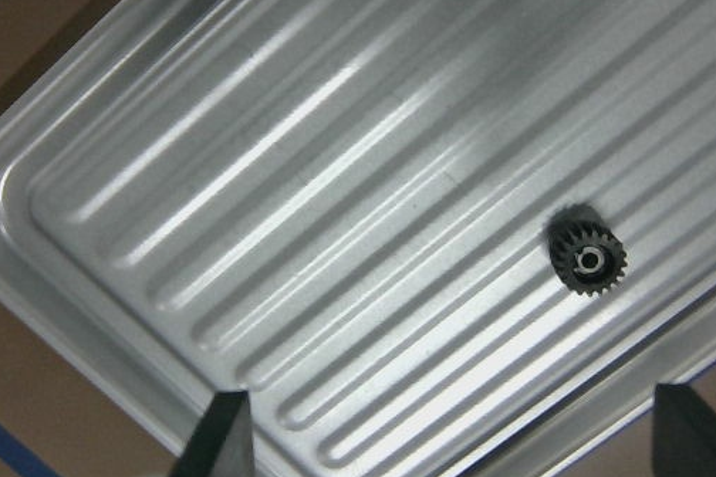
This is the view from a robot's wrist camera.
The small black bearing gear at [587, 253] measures 2.6 centimetres across.
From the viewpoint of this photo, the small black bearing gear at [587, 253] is 20.1 centimetres away.
